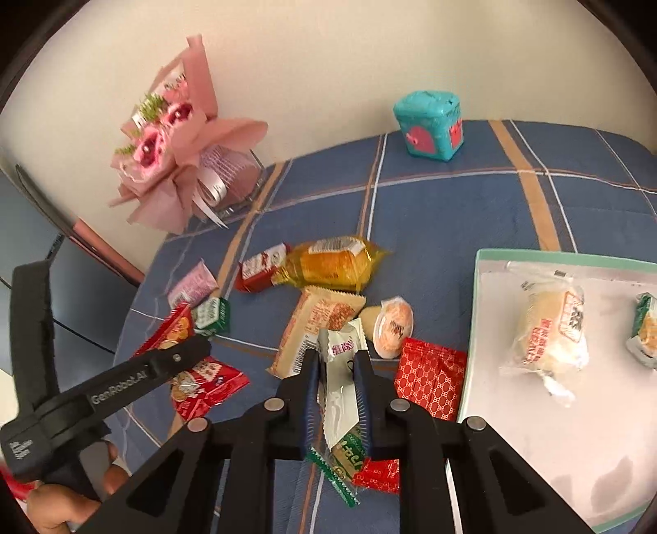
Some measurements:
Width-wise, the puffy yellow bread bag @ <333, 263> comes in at 5.0 cm.
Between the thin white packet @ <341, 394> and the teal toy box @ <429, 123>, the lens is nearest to the thin white packet.
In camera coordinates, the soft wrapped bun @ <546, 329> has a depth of 11.2 cm.
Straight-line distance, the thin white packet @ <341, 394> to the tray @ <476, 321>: 11.6 cm.
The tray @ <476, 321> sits 16.3 cm from the camera.
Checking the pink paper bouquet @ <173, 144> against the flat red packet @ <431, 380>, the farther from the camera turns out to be the pink paper bouquet.
